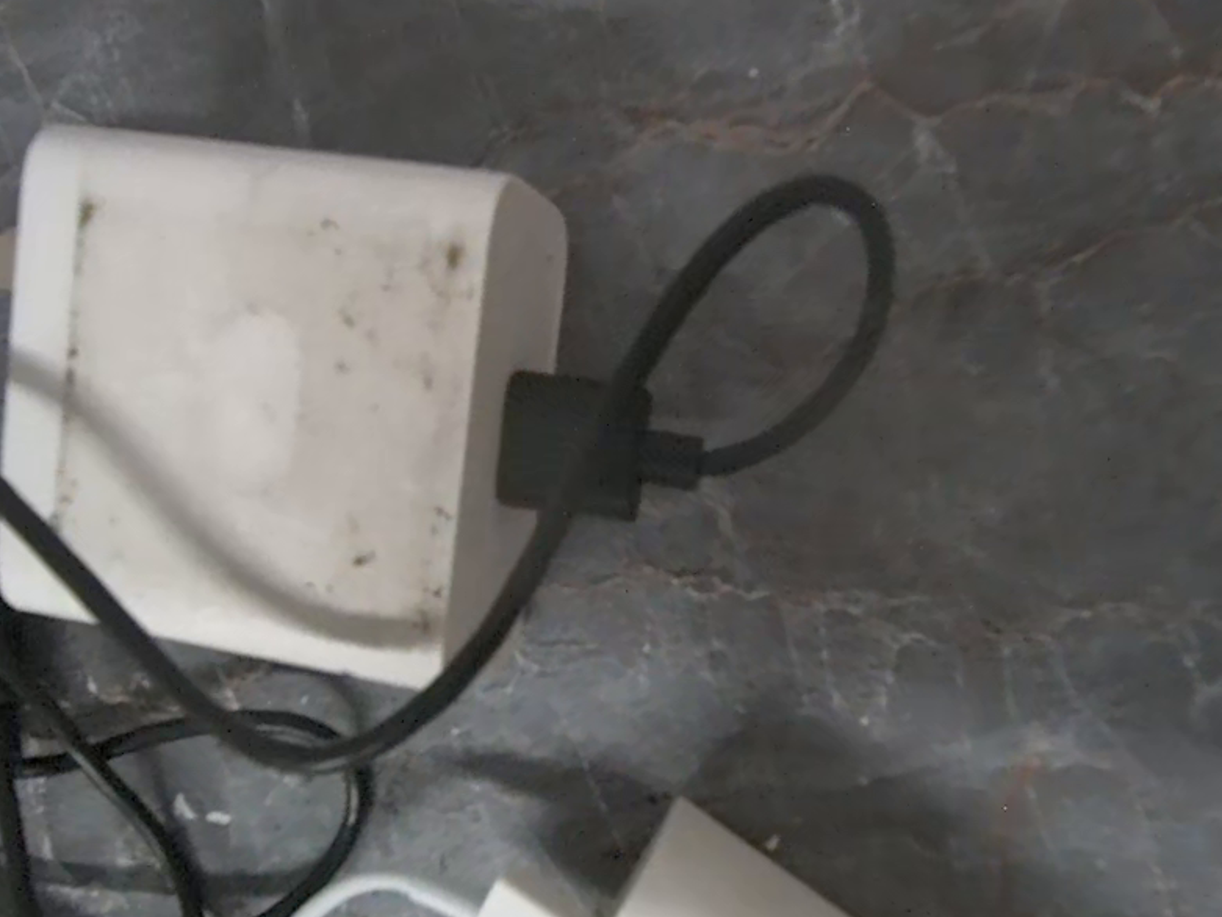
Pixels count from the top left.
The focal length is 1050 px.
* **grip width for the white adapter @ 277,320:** 56 mm
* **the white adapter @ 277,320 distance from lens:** 114 mm
